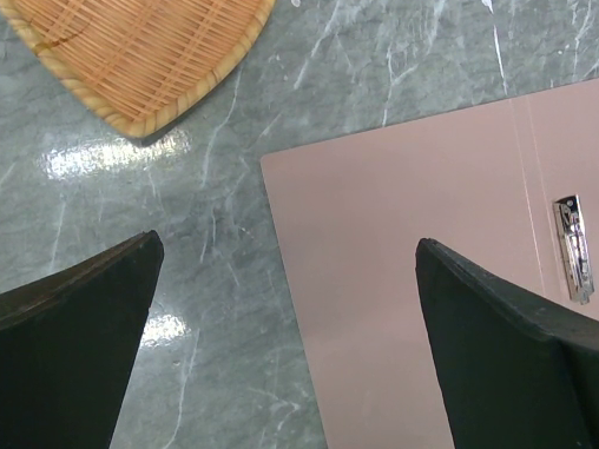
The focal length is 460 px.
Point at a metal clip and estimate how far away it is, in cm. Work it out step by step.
Location: (571, 230)
Edges: (565, 198), (584, 303)
Size in the image = sqrt((584 - 565)**2 + (303 - 198)**2) = 107 px
Physical size ~ 10.6 cm
Depth = focal length * physical size / size in the image = 460 * 10.6 / 107 = 45.6 cm
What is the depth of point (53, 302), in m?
0.09
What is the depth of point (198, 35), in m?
0.32
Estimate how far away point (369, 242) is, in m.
0.38
